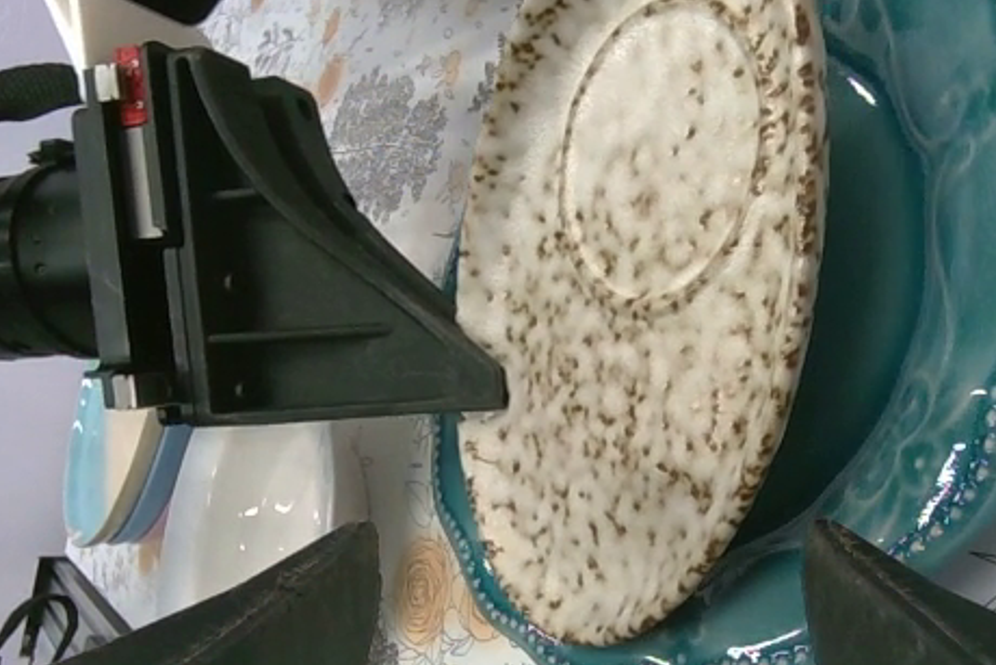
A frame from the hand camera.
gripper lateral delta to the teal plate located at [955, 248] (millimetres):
right by 69
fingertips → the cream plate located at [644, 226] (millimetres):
76
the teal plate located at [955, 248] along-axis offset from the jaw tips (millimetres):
49
